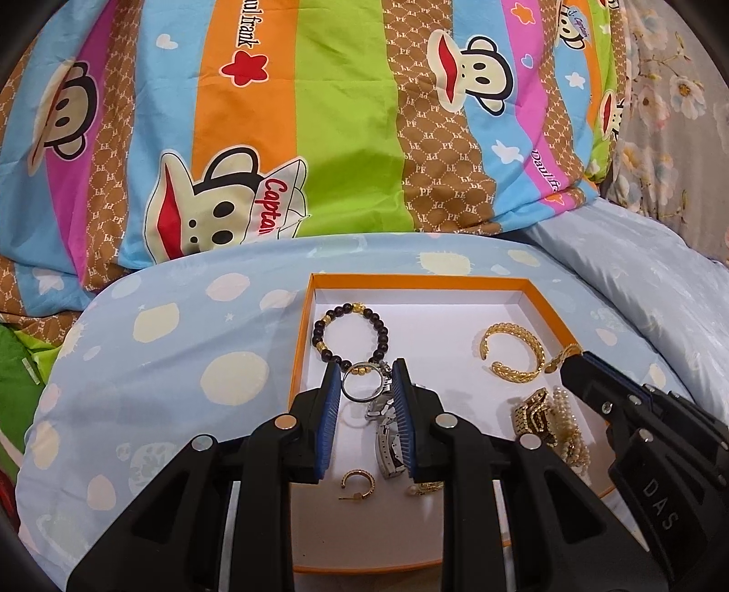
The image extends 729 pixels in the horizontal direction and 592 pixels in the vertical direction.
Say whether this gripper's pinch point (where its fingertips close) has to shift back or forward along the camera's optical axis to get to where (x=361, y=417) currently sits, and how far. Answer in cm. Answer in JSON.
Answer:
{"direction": "forward", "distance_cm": 2.8}

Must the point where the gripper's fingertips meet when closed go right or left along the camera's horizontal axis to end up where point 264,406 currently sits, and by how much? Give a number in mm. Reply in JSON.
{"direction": "left", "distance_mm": 62}

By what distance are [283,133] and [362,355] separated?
28.4cm

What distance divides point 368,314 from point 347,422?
9.5cm

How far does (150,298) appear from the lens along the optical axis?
22.7 cm

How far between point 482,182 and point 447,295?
0.768 ft

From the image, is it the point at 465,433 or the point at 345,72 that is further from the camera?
the point at 345,72

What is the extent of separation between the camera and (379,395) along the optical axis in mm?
163

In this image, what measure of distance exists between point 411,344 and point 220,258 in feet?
0.749

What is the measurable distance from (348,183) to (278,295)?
18.4 cm

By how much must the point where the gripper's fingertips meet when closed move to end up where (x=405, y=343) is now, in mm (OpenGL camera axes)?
(32, -1, -79)

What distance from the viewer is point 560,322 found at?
19.2 cm

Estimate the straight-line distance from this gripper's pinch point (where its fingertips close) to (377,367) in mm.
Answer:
62

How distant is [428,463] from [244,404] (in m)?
0.134

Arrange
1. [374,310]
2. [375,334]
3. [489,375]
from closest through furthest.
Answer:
[489,375]
[375,334]
[374,310]

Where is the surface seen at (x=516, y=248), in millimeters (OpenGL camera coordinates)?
(228, 70, -369)

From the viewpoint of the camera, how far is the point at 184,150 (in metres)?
0.246

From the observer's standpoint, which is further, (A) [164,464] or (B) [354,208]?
(B) [354,208]

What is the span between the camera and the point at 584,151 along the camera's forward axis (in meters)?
0.477

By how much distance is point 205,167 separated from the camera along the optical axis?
0.874 feet

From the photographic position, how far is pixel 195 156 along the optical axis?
0.839 ft

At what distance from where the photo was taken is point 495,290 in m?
0.244

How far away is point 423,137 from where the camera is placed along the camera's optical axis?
1.202 ft

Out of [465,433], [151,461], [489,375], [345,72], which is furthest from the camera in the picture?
[345,72]

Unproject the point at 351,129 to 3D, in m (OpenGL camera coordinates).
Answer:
(-0.016, 0.218, -0.321)

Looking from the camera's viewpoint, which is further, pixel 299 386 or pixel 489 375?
pixel 489 375

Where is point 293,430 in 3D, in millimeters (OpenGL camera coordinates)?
(-21, -39, -73)
